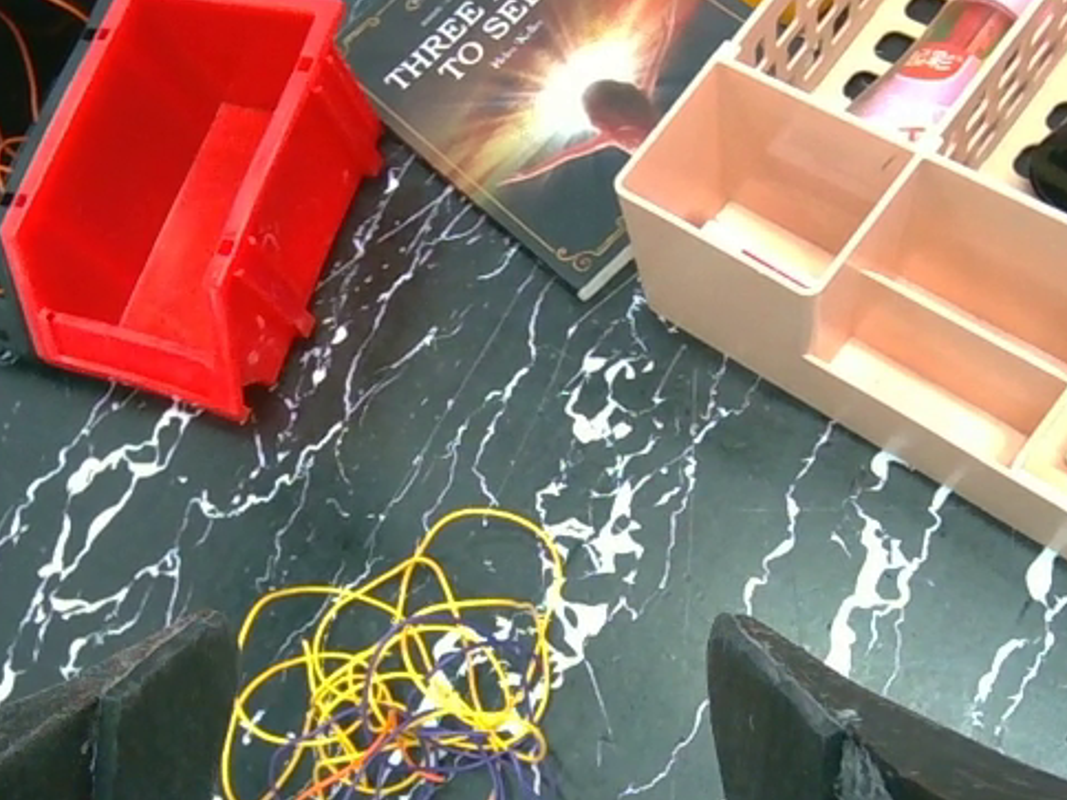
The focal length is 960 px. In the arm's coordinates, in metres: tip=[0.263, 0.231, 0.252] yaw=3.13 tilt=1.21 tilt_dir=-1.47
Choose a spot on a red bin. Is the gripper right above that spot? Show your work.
Red bin: at (206, 150)
Where the gripper would land: (661, 758)
Gap right in the image ~ -0.219 m
Gap up in the image ~ 0.315 m
Image right, in the arm's axes = (cos(yaw), sin(yaw)) = (cos(3.13), sin(3.13)) = (-1.000, 0.012)
Image up, in the arm's axes = (-sin(yaw), cos(yaw)) = (-0.012, -1.000)
Move = gap right * image right + gap up * image up = -0.219 * (-1.000, 0.012) + 0.315 * (-0.012, -1.000) = (0.215, -0.318) m
New position = tip + move = (0.263, 0.231) + (0.215, -0.318) = (0.478, -0.087) m
Distance to move = sqrt(0.215**2 + (-0.318)**2) = 0.384 m
Lined up (within 0.02 m)? 0.384 >= 0.02, so no
